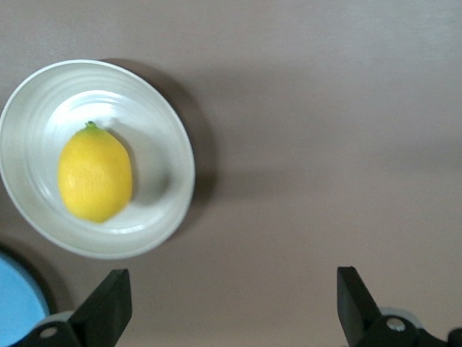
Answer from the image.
Is the lemon less than 0.09 m wide?
=> yes
Camera directions only: what left/right, up/down and forward/back move takes the lemon @ <96, 173> to the plate @ <160, 130>? (in metres) Count right and up and forward as positive.
=> [0.04, 0.04, 0.04]
